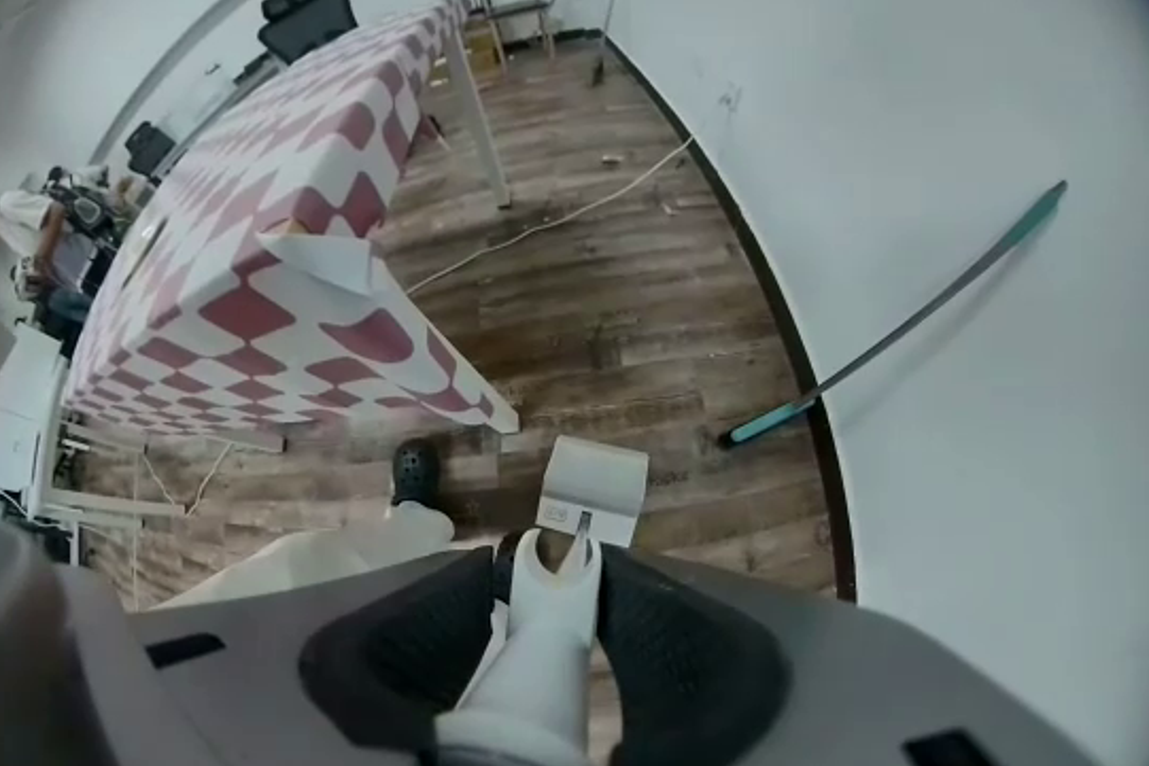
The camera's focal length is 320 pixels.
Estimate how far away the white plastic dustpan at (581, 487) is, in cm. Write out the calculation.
True size ≈ 23.3 cm
Opposite edges: (545, 478), (642, 502)
Size in the image = √((642 − 545)² + (502 − 478)²) = 100 px
Depth = focal length × true size / size in the image = 320 × 23.3 / 100 = 74.6 cm
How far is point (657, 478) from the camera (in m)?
0.772
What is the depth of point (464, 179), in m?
1.254
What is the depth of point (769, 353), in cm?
81.2
